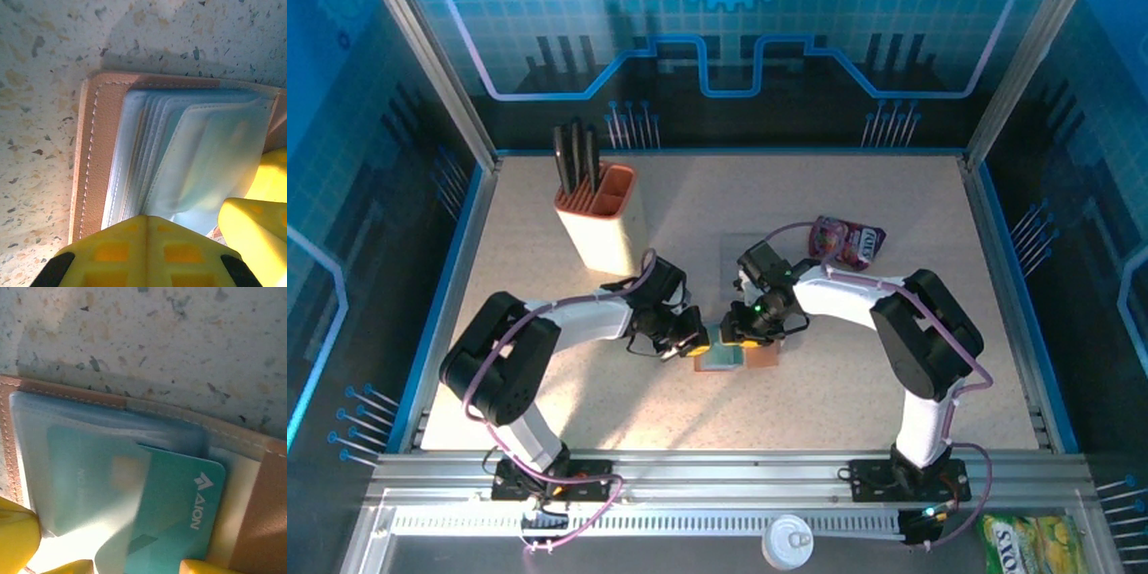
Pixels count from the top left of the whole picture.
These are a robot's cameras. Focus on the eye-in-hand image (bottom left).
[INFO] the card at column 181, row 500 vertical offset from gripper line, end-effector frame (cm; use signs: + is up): +2.7
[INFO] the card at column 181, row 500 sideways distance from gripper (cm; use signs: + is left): -1.2
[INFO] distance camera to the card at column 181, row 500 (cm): 8.3
